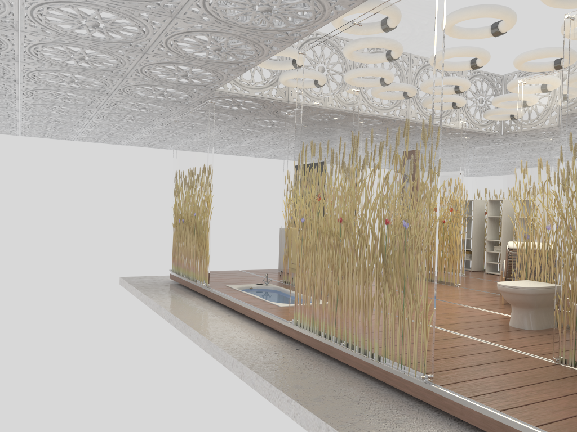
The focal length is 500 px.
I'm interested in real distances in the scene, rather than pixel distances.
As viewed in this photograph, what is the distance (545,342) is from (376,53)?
288cm

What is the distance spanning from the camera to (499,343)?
4284 mm

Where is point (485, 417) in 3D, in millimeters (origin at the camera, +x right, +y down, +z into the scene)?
(1093, 1118, 2766)

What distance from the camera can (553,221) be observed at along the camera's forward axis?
509cm

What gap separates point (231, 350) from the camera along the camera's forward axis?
4.40 m

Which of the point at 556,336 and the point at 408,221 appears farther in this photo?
the point at 556,336

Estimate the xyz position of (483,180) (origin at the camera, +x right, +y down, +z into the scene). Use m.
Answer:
(4.08, -0.74, 10.47)

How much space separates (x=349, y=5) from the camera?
414cm

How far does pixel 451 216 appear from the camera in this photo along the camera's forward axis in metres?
7.93

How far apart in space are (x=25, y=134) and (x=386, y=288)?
11.5 m

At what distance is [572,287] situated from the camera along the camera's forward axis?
361cm

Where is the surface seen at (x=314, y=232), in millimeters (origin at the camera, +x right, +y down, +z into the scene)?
(230, 141, 4383)

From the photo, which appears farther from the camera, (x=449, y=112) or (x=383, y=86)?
(x=449, y=112)

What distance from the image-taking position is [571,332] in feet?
11.9

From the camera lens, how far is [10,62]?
20.0 feet

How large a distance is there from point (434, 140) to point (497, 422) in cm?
170

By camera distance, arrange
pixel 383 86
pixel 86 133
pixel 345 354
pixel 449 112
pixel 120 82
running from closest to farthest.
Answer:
pixel 383 86 < pixel 345 354 < pixel 120 82 < pixel 449 112 < pixel 86 133

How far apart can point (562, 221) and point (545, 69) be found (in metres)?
3.55

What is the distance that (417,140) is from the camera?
328cm

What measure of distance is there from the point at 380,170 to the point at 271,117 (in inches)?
225

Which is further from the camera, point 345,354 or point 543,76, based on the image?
point 543,76

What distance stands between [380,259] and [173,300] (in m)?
3.94

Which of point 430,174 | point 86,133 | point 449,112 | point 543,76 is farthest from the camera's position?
point 86,133
